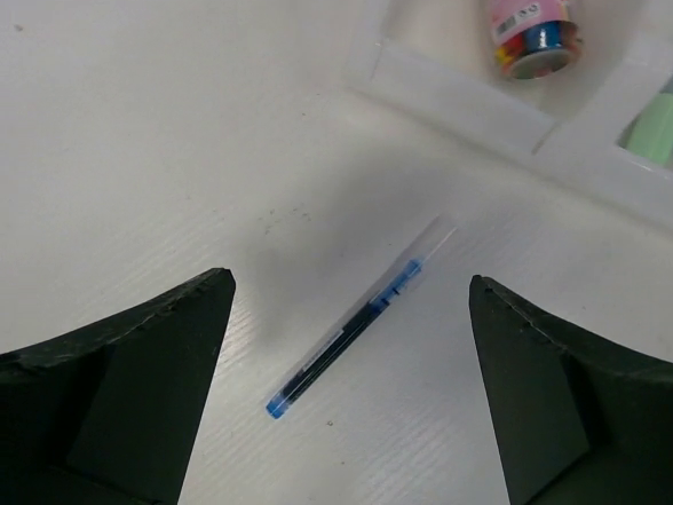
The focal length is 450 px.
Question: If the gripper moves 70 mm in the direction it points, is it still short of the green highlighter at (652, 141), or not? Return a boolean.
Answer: True

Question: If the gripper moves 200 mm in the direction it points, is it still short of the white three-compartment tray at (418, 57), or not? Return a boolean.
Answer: False

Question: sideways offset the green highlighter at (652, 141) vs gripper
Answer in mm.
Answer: Right: 164 mm.

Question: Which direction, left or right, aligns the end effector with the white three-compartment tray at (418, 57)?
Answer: Right.

